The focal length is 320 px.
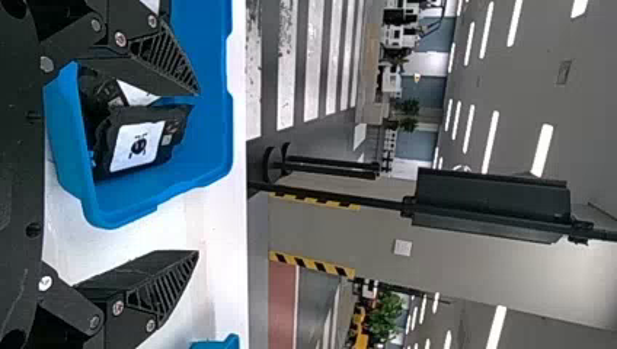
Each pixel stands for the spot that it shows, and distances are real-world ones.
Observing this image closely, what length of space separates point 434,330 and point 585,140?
5821 mm

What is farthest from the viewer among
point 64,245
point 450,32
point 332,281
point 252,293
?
point 450,32

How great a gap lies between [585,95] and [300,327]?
13.937ft

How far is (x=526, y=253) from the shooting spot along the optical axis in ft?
7.353

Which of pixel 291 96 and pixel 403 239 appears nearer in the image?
pixel 403 239

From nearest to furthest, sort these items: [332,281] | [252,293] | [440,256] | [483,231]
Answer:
[483,231], [440,256], [252,293], [332,281]

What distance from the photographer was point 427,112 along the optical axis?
36.961ft

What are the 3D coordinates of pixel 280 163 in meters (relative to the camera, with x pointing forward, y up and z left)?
(2.721, 0.084, 0.248)

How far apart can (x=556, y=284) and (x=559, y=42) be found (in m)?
3.044

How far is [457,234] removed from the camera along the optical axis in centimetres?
236.2

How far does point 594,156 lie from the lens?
2.796 metres

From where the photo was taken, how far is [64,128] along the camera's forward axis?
0.874ft

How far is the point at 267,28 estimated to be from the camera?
234.3 cm

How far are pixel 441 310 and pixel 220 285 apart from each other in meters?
7.593

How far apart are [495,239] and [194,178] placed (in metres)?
2.451

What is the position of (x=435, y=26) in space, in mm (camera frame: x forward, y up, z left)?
(10078, 4732, -4090)

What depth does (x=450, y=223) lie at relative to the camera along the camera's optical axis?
172.3 cm

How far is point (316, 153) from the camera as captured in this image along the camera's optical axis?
4094 millimetres

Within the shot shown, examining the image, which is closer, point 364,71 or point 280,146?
point 280,146

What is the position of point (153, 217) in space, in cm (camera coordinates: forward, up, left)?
(44.4, -6.3, 22.0)

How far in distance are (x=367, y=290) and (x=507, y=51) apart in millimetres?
7295

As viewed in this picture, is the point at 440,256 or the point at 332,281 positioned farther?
the point at 332,281

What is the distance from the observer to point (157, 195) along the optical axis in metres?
0.353
